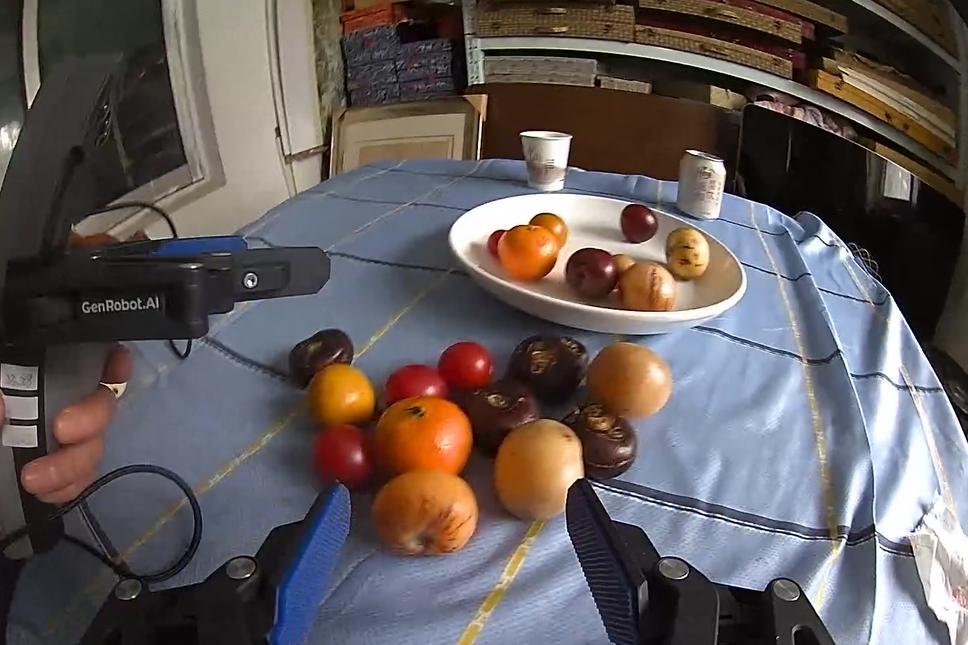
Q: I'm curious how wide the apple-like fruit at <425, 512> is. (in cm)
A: About 4.1 cm
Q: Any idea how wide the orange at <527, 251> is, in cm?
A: About 4.5 cm
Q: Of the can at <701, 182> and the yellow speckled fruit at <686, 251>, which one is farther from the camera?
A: The can
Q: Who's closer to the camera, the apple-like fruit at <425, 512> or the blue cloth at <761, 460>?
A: The apple-like fruit
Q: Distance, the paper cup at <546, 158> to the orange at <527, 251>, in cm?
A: About 31.5 cm
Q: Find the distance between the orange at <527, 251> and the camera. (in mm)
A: About 297 mm
